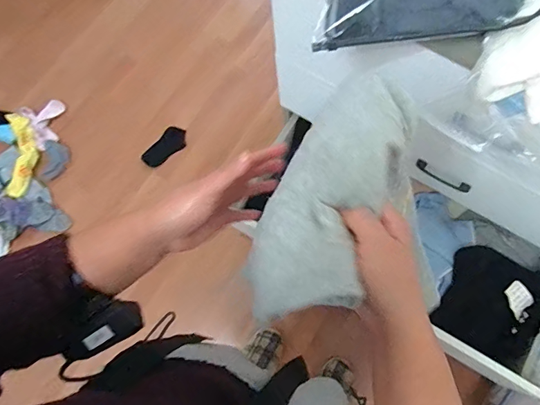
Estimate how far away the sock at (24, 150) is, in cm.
136.3
